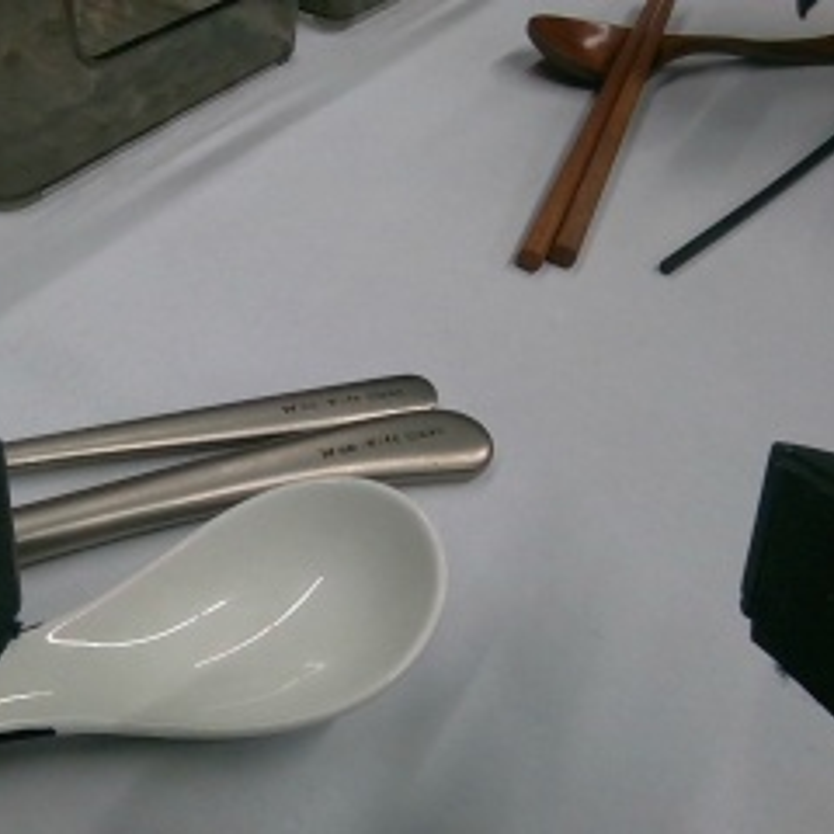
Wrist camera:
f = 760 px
**Determine the distance from the white ceramic spoon at [258, 634] to the wooden spoon at [575, 43]. I need it in meters. Number only.**
0.272

**What's the range from the camera to the white ceramic spoon at [258, 634]? I need it in meters. Number only.**
0.130

**longest dimension the white ceramic spoon at [258, 634]
I need it in meters. Number only.**
0.070

